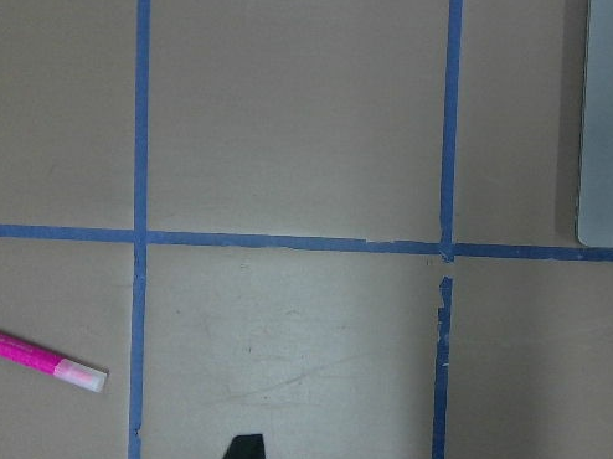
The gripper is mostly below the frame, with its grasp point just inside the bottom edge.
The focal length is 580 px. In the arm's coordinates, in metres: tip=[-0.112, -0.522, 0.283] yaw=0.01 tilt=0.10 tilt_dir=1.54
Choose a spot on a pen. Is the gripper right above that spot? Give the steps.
Pen: pixel (8, 346)
Going straight down, the gripper lands at: (411, 305)
Gap right in the picture ≈ -0.315 m
Gap up in the picture ≈ -0.024 m
Picture right, in the arm's axes = (cos(yaw), sin(yaw)) = (cos(0.01), sin(0.01)) = (1.000, 0.010)
Picture up, in the arm's axes = (-sin(yaw), cos(yaw)) = (-0.010, 1.000)
Move = gap right × picture right + gap up × picture up = -0.315 × (1.000, 0.010) + (-0.024) × (-0.010, 1.000) = (-0.315, -0.027) m
Goal = tip + move = (-0.112, -0.522) + (-0.315, -0.027) = (-0.427, -0.549) m
Distance to move = √((-0.315)² + (-0.027)²) = 0.316 m
Lined up (within 0.02 m)? 0.316 ≥ 0.02, so no
